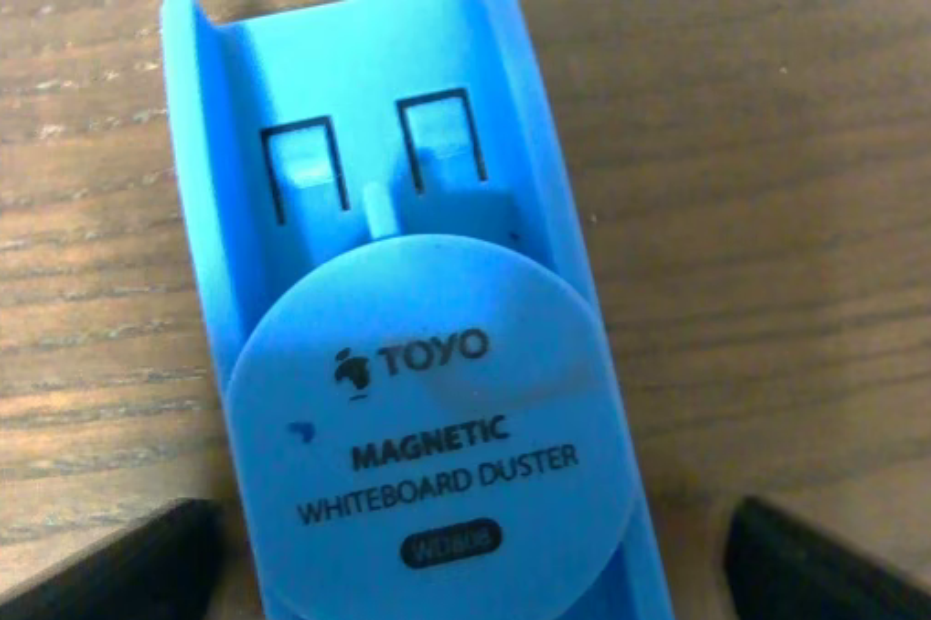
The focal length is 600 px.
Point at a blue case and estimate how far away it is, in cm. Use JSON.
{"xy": [452, 529], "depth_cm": 7.3}
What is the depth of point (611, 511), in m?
0.07
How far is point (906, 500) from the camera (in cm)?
10.5
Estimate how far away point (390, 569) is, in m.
0.07
